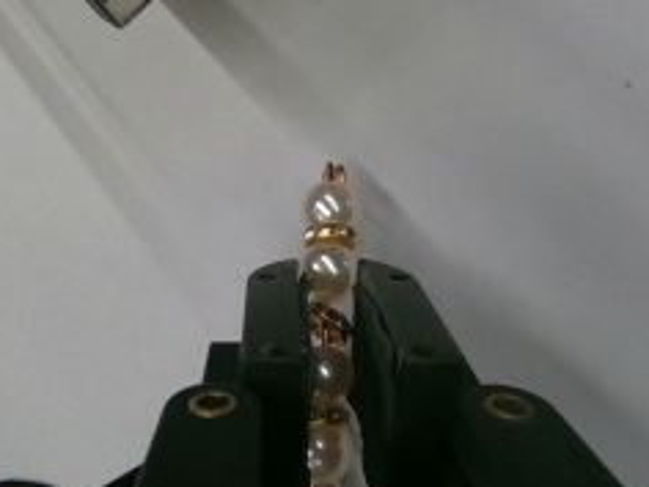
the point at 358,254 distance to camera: 0.129 m
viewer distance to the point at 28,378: 0.134 m
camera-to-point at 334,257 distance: 0.091 m
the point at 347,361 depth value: 0.090 m
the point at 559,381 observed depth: 0.118 m
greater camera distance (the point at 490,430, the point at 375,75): the point at 375,75
